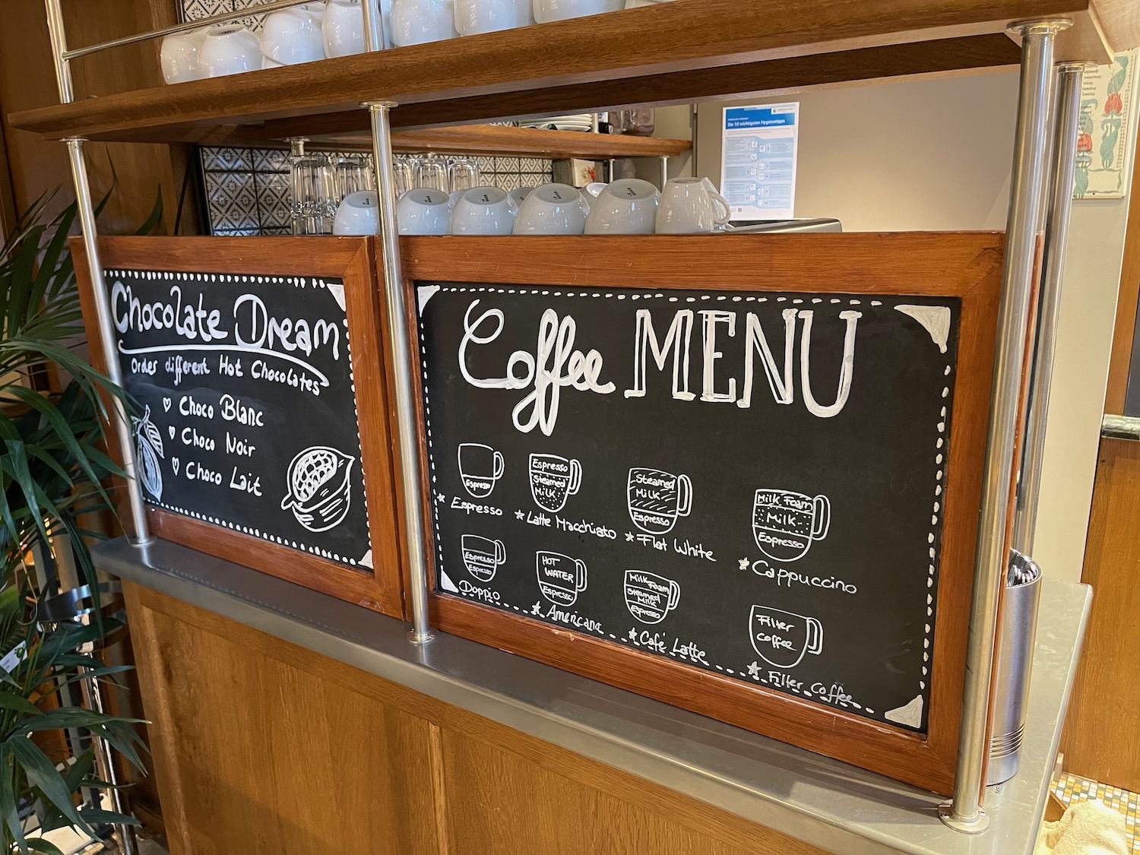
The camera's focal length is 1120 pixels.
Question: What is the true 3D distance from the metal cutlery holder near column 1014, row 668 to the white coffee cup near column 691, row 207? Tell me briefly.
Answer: roughly 0.65 m

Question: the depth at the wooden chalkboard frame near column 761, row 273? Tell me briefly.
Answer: Roughly 1.22 m from the viewpoint.

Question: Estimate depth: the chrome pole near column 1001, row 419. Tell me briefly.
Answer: Around 1.09 m.

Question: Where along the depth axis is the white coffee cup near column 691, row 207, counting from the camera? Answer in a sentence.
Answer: The camera is 1.38 m from the white coffee cup near column 691, row 207.

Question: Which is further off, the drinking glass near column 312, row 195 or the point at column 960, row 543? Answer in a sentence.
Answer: The drinking glass near column 312, row 195 lies farther out.

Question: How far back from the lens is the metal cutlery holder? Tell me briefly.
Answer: 1.24 m, roughly.

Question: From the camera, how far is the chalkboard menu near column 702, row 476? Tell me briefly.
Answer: About 1.32 m from the camera.

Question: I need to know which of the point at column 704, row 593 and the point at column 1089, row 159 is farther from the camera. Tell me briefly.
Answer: The point at column 1089, row 159, by depth.

